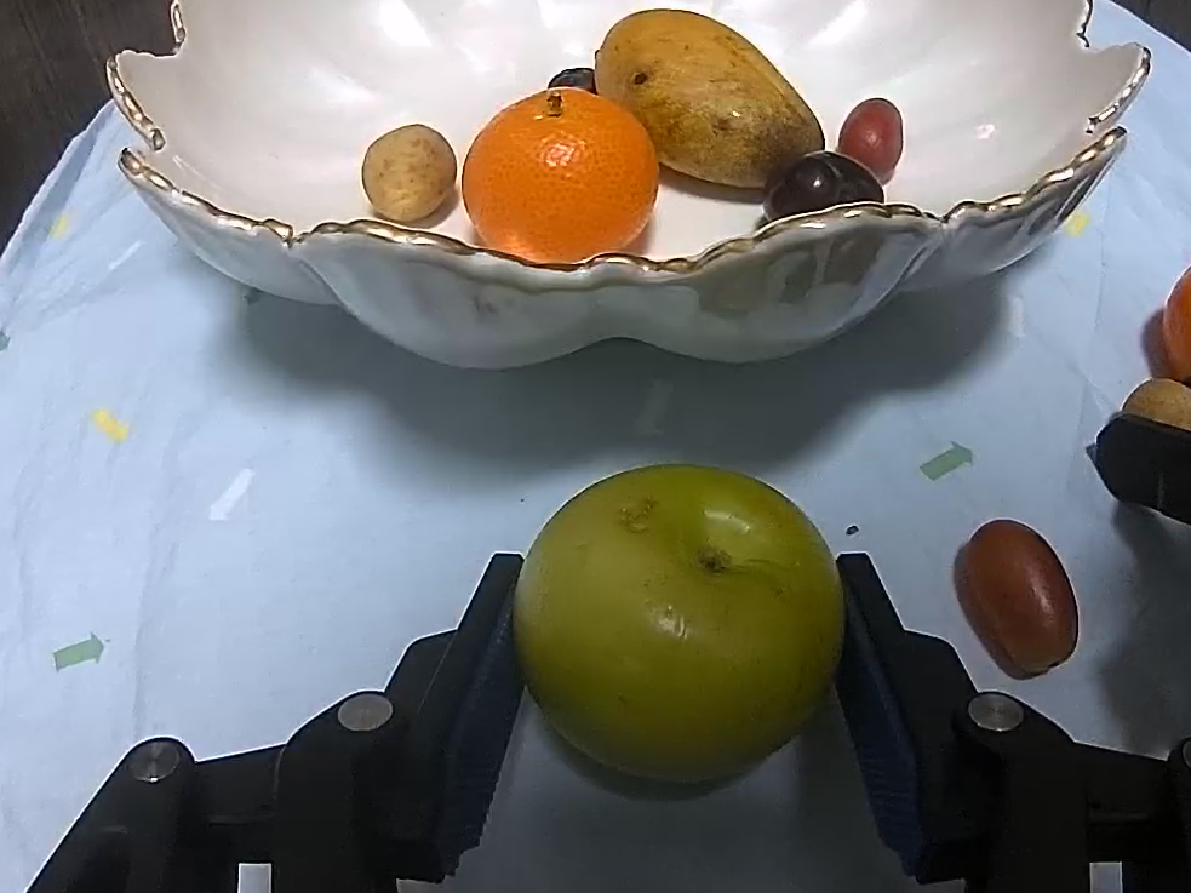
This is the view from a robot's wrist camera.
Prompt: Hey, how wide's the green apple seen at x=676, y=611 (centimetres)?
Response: I'd estimate 4.3 cm.

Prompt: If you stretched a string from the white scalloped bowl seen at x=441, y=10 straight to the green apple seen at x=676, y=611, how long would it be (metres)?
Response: They're about 0.255 m apart.

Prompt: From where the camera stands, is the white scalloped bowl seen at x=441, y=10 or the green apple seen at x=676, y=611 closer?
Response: the green apple

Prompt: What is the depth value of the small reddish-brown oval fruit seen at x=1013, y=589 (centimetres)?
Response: Approximately 12.1 cm.

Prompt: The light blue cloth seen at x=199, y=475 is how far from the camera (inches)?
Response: It's 5.6 in away.

